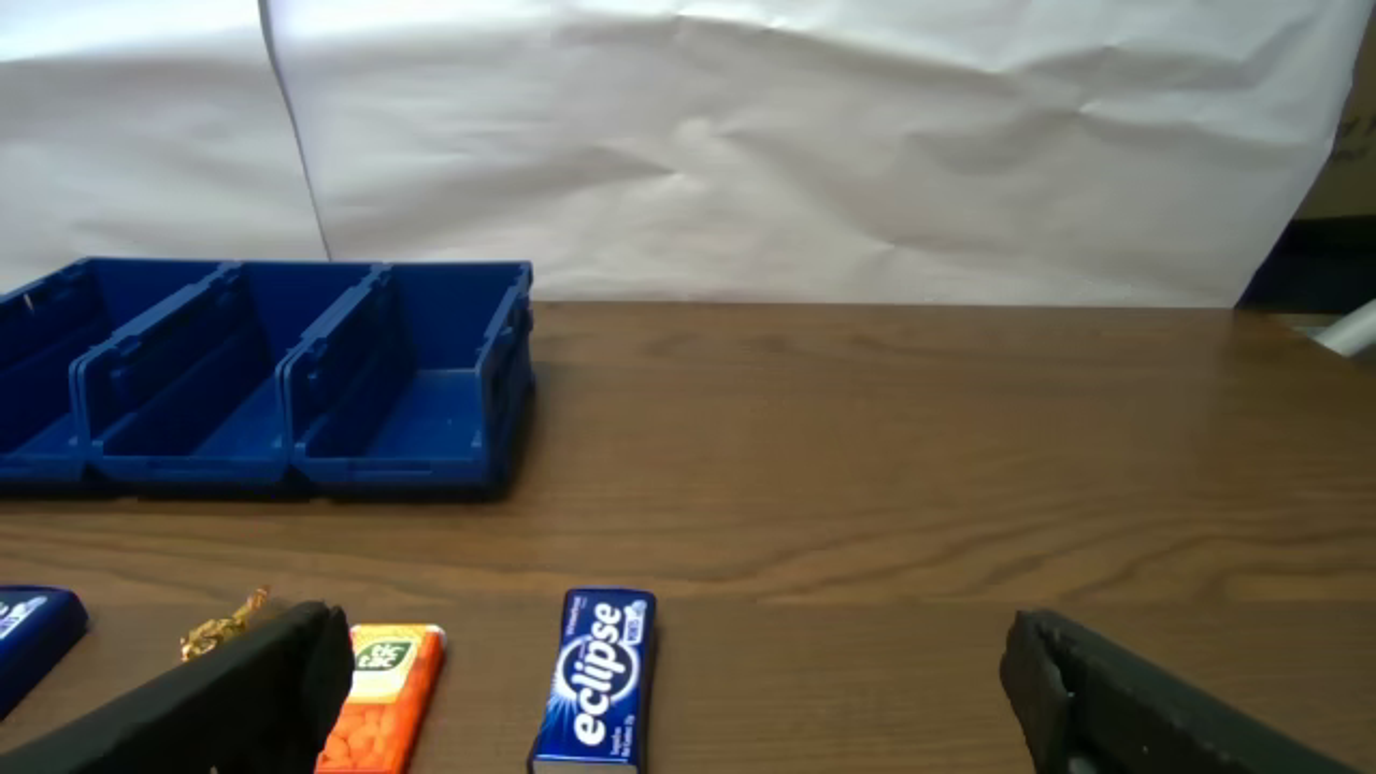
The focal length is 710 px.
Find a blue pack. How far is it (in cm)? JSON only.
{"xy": [590, 740], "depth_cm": 23.6}
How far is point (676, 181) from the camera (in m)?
0.546
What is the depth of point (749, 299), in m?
0.600
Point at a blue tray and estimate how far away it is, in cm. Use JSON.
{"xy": [203, 375], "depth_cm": 41.6}
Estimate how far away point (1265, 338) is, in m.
0.576
